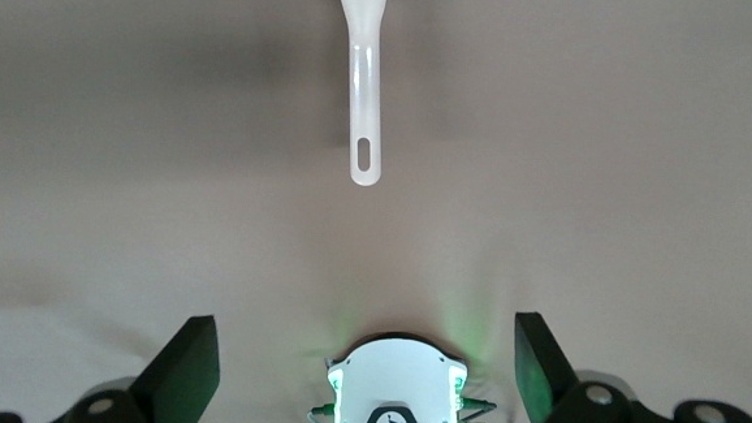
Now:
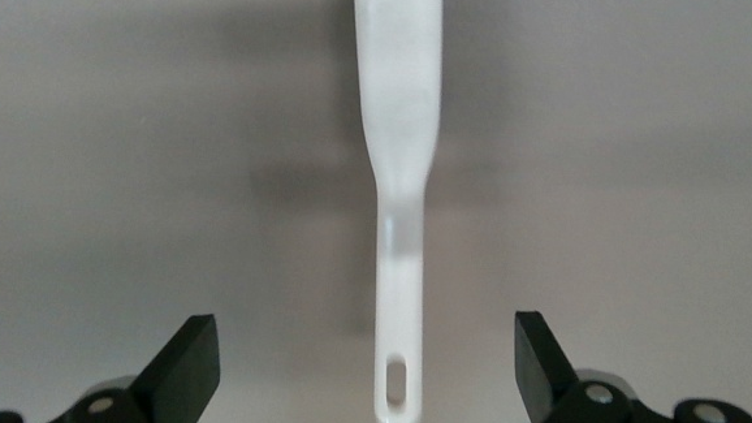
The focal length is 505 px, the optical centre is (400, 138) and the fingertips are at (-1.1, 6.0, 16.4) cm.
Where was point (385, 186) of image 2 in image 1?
[354, 25]
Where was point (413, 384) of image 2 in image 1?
[375, 155]
